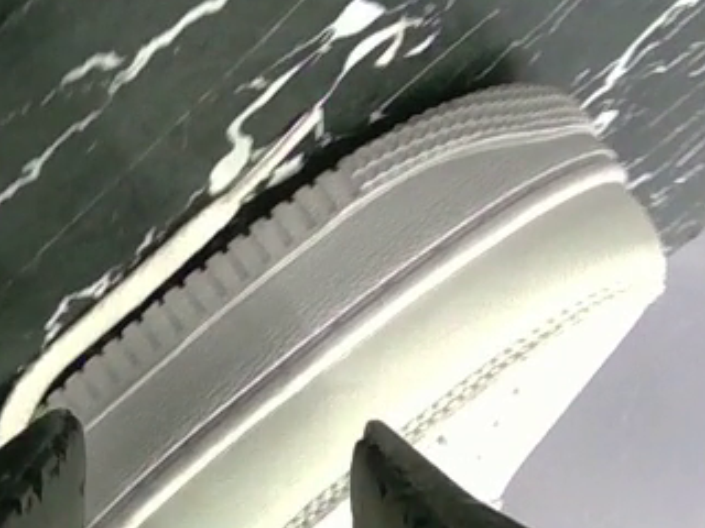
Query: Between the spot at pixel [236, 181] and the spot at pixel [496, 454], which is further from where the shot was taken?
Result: The spot at pixel [496, 454]
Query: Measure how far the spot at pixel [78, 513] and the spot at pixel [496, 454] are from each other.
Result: 9.0 cm
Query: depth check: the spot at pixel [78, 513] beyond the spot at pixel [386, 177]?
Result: No
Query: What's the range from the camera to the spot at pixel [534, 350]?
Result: 18.1 cm
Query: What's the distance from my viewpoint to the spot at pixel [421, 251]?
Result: 17.1 cm
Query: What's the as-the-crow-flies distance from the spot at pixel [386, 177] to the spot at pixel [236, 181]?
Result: 3.0 cm
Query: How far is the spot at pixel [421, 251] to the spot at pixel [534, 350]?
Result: 3.0 cm
